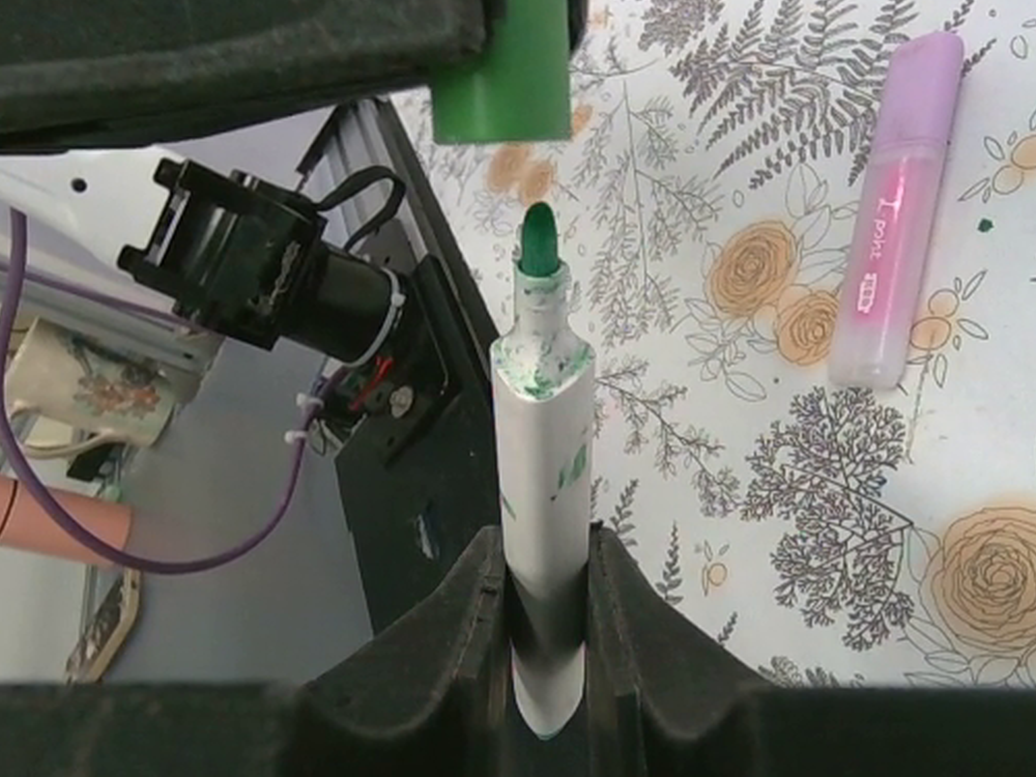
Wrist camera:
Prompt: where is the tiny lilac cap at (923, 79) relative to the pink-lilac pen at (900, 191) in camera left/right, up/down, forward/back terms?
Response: 1.0 cm to the right, then 3.7 cm up, then 0.5 cm forward

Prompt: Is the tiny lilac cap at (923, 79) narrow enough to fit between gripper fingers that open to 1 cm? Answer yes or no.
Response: no

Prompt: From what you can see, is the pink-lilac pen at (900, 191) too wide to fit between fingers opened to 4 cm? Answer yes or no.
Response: no

